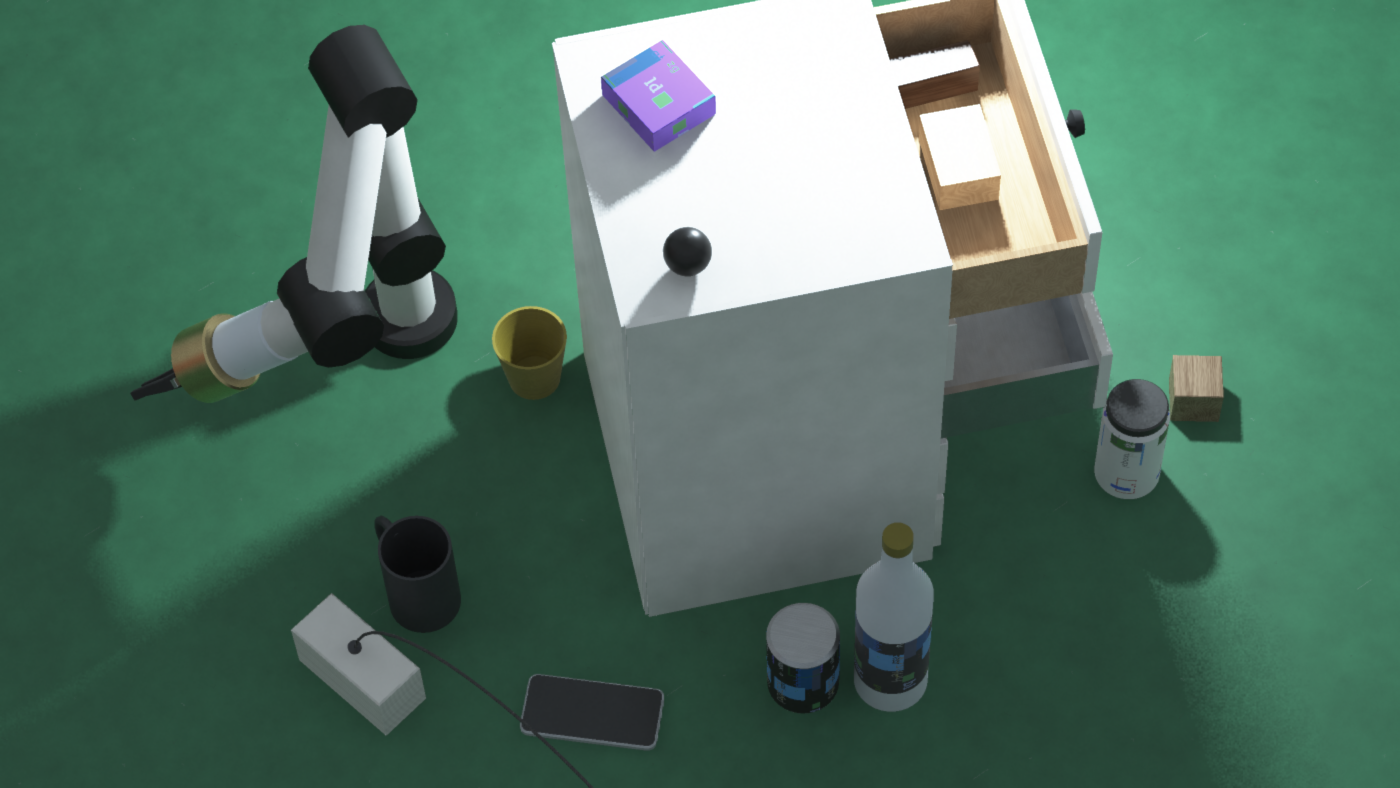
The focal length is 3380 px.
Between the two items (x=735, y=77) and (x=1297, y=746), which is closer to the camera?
(x=735, y=77)

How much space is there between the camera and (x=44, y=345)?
372.2cm

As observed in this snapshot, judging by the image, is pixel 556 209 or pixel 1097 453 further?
pixel 556 209

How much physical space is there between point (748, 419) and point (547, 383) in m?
0.460

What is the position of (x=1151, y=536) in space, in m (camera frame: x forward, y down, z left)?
(3.563, 0.150, -0.476)

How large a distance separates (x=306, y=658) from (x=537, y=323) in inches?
17.73

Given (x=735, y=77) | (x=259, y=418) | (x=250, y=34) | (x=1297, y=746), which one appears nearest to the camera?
(x=735, y=77)

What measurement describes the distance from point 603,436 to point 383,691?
40.5cm

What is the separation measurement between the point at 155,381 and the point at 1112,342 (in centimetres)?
103.2

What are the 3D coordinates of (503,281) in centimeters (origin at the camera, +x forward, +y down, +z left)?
(375.1, -12.5, 21.8)

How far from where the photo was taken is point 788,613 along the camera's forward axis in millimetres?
3401

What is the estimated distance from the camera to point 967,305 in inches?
124.70

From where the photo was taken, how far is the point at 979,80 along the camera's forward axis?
3322 mm

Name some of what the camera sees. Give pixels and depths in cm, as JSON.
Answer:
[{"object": "cup", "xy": [531, 350], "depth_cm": 368.6}, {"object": "jar", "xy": [1132, 439], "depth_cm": 348.0}]

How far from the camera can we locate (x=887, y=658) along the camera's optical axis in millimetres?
3363

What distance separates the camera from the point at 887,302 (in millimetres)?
3110

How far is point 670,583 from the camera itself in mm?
3476

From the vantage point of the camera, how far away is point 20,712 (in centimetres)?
348.7
